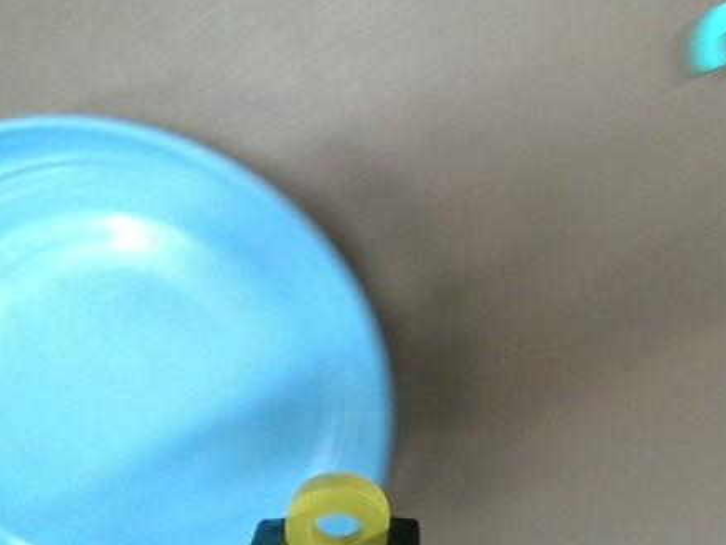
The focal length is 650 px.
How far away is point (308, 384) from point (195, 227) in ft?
0.221

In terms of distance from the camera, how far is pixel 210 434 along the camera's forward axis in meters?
0.237

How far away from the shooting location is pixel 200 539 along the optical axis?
0.805 feet

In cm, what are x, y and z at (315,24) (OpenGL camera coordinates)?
(-1.5, 8.1, -21.7)

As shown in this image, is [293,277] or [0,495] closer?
[293,277]

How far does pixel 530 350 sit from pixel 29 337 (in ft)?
0.598

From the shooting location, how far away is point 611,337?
24.1cm

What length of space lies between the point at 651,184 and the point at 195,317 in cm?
16.9

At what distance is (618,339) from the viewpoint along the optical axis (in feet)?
0.790

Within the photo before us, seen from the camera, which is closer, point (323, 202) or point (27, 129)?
point (27, 129)

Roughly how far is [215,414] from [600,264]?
0.152 m

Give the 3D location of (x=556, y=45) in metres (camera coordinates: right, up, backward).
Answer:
(0.065, 0.076, -0.220)

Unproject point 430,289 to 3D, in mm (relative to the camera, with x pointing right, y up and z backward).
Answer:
(25, -6, -235)

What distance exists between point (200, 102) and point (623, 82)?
0.472ft

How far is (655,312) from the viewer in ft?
0.784

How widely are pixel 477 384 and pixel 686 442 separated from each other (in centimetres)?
9.0

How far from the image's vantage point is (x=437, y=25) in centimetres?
21.8

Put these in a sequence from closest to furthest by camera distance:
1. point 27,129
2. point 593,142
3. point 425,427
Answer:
point 27,129, point 593,142, point 425,427

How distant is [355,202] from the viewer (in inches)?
8.99

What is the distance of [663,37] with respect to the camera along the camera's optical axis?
22.0 cm

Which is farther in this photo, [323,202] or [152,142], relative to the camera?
[323,202]

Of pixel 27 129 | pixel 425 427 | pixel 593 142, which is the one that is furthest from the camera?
pixel 425 427

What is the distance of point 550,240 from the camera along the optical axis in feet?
0.763
